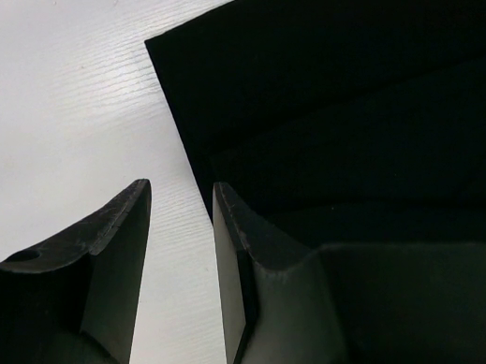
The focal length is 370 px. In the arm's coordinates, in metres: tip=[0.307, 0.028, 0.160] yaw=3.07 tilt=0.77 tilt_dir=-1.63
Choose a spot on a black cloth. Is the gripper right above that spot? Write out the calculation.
Black cloth: at (339, 86)
Going straight down, the gripper lands at: (190, 146)
Gap right in the picture ≈ 0.113 m
Gap up in the picture ≈ 0.048 m
Picture right, in the arm's axes = (cos(yaw), sin(yaw)) = (cos(3.07), sin(3.07)) = (-0.997, 0.072)
Picture up, in the arm's axes = (-sin(yaw), cos(yaw)) = (-0.072, -0.997)
Move = gap right × picture right + gap up × picture up = 0.113 × (-0.997, 0.072) + 0.048 × (-0.072, -0.997) = (-0.116, -0.040) m
Goal = tip + move = (0.307, 0.028) + (-0.116, -0.040) = (0.191, -0.012) m
Distance to move = √((-0.116)² + (-0.040)²) = 0.123 m
Lined up (within 0.02 m)? 0.123 ≥ 0.02, so no
